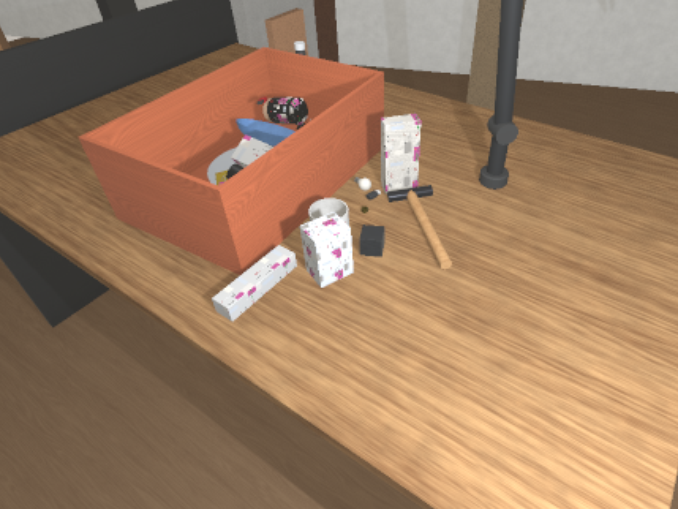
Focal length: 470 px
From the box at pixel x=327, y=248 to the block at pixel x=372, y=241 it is 12.5cm.
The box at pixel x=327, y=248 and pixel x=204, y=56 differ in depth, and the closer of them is the box at pixel x=327, y=248.
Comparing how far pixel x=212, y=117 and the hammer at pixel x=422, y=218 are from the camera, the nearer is the hammer at pixel x=422, y=218.
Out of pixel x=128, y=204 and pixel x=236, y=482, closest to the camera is pixel x=128, y=204.
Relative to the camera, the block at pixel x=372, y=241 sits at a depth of 99.2cm.
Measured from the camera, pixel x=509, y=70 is 97.4cm away.
